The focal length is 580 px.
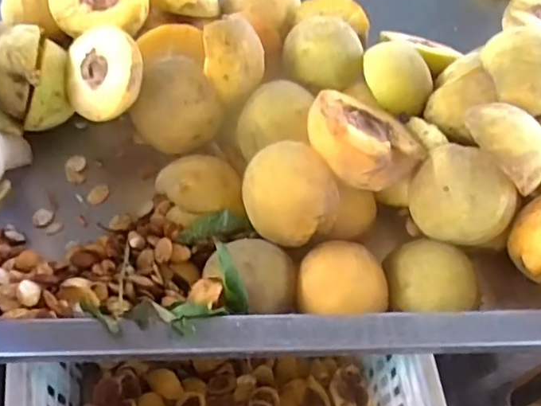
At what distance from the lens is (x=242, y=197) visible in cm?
39.6

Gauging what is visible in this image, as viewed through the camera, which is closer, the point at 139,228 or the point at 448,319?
the point at 448,319

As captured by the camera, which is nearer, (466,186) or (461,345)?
(461,345)

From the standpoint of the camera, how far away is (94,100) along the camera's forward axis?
39.6 centimetres

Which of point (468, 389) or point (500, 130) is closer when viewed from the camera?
point (500, 130)

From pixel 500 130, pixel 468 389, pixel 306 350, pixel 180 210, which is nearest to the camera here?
pixel 306 350

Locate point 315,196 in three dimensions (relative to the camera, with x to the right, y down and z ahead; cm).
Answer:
(2.8, -0.4, 36.2)

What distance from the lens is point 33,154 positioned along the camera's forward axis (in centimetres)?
43.6

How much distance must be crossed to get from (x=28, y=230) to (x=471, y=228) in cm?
30.2

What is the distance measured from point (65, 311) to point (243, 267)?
4.30 inches

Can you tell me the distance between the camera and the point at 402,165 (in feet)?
1.221

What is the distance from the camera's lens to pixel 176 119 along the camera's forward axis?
16.03 inches

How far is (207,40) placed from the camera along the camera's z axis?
1.300 ft

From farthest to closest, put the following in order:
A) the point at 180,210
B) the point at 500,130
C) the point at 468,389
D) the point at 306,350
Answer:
the point at 468,389 > the point at 180,210 > the point at 500,130 > the point at 306,350

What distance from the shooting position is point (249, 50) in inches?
15.98

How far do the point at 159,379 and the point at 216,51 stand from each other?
1.306 ft

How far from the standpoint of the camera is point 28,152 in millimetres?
427

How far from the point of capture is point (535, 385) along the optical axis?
2.021 feet

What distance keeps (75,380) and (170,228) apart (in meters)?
0.325

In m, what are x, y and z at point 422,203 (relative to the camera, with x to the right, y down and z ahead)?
(0.099, 0.001, 0.378)

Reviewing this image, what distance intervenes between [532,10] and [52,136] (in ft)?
1.319

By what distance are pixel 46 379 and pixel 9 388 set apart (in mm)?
59

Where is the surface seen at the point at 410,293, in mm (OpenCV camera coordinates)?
(92, 59, 375)
